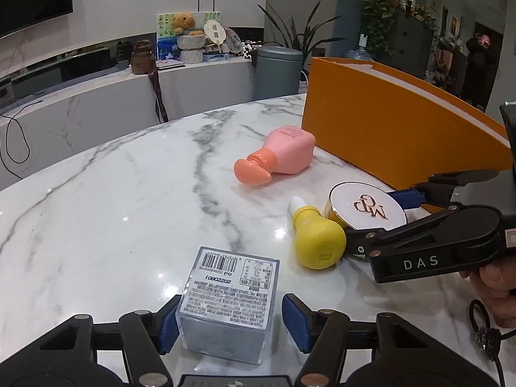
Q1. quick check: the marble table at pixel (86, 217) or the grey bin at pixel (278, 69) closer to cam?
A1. The nearer one is the marble table.

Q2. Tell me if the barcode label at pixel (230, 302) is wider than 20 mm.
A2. yes

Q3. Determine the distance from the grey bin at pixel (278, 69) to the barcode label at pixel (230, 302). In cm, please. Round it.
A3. About 138 cm, straight-line.

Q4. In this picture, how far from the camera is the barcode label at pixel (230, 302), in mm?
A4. Depth: 125 mm.

